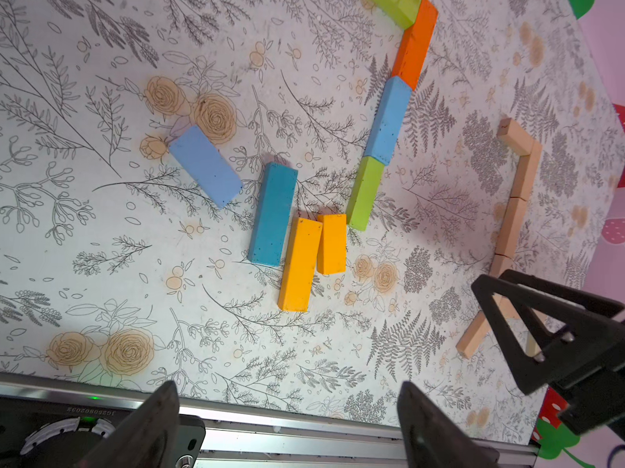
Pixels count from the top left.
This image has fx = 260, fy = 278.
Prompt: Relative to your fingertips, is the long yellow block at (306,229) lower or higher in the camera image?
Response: higher

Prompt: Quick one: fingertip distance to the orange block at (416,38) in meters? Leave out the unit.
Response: 0.355

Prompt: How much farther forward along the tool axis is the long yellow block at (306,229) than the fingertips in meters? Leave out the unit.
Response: 0.177

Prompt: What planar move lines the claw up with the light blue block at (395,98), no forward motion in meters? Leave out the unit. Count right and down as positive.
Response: [+0.116, -0.091]

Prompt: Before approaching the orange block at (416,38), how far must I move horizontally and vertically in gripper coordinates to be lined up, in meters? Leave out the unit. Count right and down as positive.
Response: [+0.139, -0.147]

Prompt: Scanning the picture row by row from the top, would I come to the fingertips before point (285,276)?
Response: no

